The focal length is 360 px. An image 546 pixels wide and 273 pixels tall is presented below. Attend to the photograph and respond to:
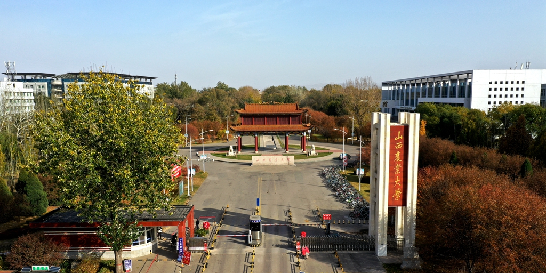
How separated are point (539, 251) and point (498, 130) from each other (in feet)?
124

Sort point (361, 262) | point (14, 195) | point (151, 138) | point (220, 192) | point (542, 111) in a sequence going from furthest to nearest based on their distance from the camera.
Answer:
point (542, 111)
point (220, 192)
point (14, 195)
point (361, 262)
point (151, 138)

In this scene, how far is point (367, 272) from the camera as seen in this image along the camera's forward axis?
21.1 m

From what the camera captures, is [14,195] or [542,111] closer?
[14,195]

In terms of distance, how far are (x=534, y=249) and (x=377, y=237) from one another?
891 cm

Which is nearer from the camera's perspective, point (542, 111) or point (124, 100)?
point (124, 100)

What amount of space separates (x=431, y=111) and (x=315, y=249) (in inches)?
1935

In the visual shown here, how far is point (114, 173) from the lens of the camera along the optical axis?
17.9 m

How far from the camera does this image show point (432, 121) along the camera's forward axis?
62000 millimetres

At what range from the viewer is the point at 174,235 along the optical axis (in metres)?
25.0

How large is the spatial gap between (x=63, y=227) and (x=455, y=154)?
3590cm

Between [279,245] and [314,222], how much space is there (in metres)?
5.86

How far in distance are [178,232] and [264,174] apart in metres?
26.2

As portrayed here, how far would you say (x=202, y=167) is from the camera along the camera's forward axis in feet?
174

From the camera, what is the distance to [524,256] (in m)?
16.2

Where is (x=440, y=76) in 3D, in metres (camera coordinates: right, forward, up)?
(36.46, 77.25, 13.04)

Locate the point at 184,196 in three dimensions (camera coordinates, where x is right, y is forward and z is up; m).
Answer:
(-9.31, 37.50, -6.33)

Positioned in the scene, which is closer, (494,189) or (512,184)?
(494,189)

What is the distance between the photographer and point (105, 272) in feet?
68.5

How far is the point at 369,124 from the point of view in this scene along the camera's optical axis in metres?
78.9

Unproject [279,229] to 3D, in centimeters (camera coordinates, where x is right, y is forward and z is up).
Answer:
(53, 2842, -740)

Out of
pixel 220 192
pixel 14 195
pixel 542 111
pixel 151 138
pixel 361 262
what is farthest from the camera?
pixel 542 111

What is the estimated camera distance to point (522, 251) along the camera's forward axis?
634 inches
